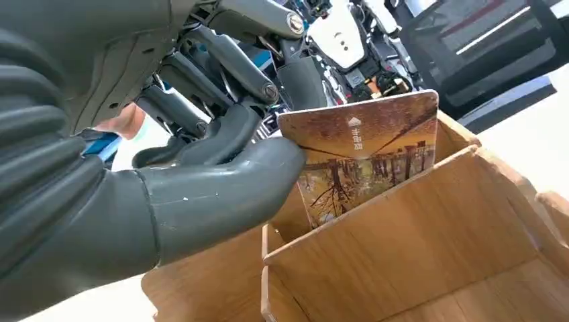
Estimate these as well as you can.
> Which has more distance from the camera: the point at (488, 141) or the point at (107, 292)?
That's the point at (107, 292).
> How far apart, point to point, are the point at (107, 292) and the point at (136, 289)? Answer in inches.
Looks like 2.1 inches.
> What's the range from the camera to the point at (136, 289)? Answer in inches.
Somewhere near 21.7 inches.
